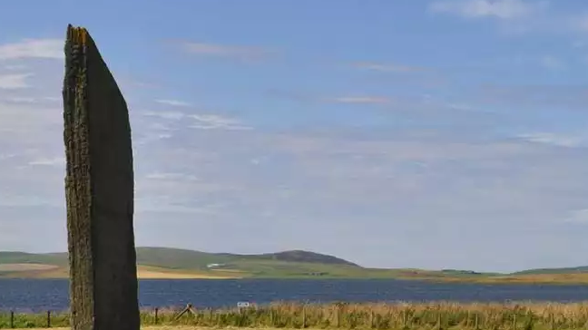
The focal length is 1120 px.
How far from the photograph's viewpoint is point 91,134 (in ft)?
59.7

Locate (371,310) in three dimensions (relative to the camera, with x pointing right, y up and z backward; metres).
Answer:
(3.01, -5.64, -42.98)

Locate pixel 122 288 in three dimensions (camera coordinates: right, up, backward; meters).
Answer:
(-2.79, -2.03, -18.40)

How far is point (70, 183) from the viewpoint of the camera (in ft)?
60.2

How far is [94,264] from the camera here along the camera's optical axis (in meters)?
18.0

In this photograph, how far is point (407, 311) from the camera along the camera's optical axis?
140ft

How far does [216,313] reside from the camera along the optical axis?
145 feet

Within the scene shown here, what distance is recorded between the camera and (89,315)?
18082 millimetres

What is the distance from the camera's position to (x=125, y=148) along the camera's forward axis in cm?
1881

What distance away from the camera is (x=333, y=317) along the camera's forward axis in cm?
4208

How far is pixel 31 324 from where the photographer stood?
1682 inches
